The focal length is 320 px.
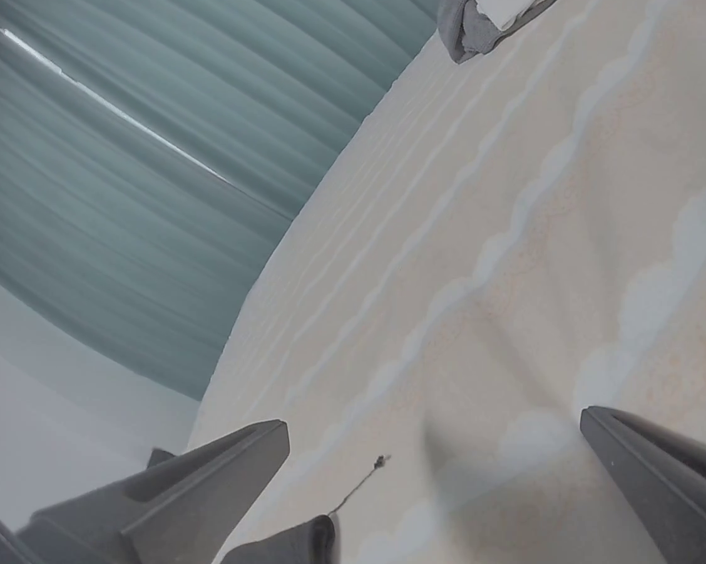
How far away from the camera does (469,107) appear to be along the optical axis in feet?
0.804

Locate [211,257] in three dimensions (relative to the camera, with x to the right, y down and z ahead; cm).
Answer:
(-78.2, -12.3, 176.4)

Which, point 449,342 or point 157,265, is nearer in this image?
point 449,342

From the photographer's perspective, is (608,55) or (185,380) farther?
(185,380)

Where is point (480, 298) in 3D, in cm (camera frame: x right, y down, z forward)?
(5.2, 0.7, 12.6)

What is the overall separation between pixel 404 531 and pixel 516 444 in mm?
55

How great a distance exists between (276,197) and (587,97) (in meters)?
1.607

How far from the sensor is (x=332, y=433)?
0.599 ft

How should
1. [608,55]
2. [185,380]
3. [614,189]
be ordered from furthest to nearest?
1. [185,380]
2. [608,55]
3. [614,189]

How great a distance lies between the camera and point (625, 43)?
10.2 cm

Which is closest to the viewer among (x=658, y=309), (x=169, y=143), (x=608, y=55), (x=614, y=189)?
(x=658, y=309)

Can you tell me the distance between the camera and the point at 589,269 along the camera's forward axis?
0.274 feet

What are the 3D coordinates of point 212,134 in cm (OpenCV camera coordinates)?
(-69.0, -67.9, 143.6)

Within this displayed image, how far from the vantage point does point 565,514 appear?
0.058 meters

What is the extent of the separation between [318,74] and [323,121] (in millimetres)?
218

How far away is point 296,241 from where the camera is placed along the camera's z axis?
0.825 meters

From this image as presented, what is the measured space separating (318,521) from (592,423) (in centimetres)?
13.0

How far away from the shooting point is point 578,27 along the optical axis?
14.7 cm

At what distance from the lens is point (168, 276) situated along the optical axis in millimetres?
1815

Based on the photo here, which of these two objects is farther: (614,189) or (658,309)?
(614,189)

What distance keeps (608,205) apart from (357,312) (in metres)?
0.179

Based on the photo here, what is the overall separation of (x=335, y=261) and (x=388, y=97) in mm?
769

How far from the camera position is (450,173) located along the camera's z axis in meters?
0.212
